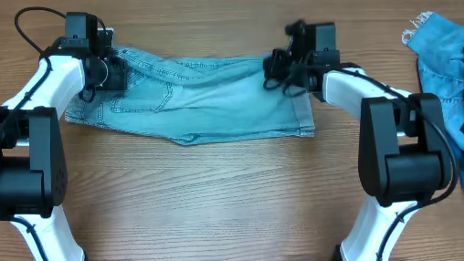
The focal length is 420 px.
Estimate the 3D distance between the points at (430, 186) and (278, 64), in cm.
42.6
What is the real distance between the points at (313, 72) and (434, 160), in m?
0.291
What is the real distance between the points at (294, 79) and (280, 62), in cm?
5.0
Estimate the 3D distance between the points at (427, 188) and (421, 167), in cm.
3.1
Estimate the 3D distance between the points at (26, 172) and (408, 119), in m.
0.490
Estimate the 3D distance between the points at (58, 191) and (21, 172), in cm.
5.0
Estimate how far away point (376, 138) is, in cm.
51.0
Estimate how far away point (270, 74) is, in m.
0.875
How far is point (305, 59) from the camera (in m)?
0.836
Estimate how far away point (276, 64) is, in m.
0.875
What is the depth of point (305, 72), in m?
0.770
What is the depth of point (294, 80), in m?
0.860
